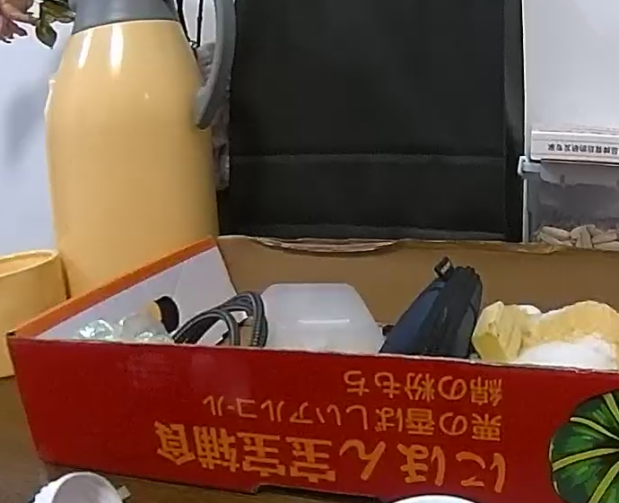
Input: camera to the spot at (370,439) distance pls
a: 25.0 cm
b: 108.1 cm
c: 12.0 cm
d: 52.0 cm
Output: a
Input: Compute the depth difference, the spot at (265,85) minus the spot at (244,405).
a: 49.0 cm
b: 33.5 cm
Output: b
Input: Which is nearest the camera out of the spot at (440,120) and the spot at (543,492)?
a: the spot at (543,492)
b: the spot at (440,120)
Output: a
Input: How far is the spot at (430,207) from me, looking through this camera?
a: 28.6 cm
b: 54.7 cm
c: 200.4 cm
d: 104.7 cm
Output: b
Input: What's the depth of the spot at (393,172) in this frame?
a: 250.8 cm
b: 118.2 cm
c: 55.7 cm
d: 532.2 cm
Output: c
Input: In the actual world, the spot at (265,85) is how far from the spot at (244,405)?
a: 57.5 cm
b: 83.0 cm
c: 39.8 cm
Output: c
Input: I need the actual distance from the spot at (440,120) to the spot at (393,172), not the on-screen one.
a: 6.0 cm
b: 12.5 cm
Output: a
